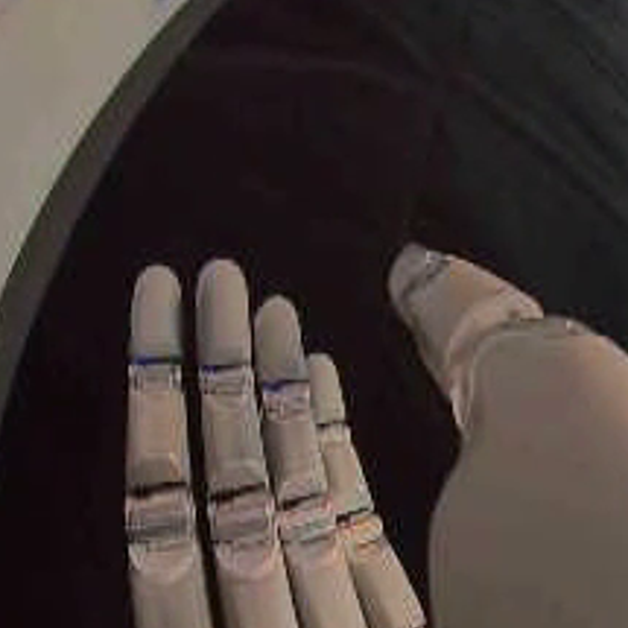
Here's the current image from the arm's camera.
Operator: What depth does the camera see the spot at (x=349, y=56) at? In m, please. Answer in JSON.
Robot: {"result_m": 0.912}
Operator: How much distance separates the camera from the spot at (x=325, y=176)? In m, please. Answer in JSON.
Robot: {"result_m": 0.796}
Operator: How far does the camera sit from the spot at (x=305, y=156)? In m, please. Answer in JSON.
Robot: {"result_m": 0.802}
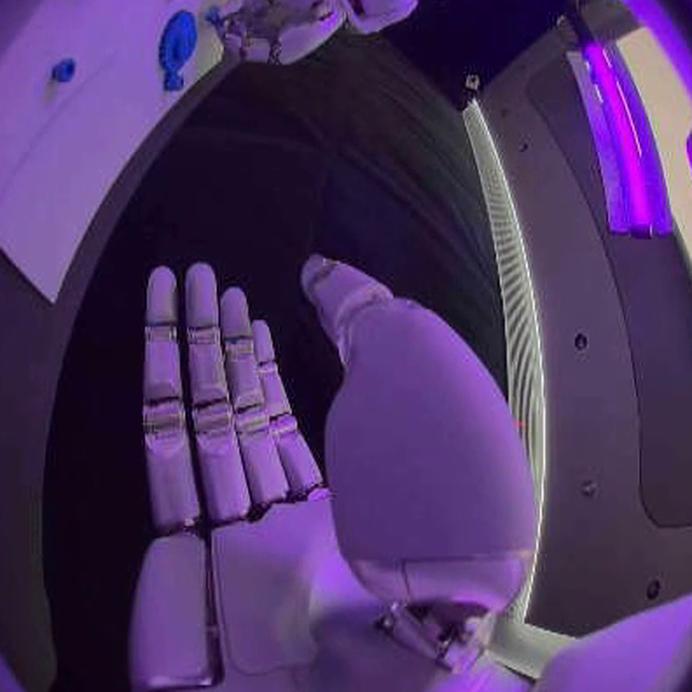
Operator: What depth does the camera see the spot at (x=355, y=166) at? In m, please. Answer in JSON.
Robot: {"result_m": 0.945}
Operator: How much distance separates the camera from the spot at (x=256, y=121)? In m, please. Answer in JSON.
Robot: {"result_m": 0.727}
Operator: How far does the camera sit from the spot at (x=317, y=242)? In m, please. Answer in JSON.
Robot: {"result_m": 0.775}
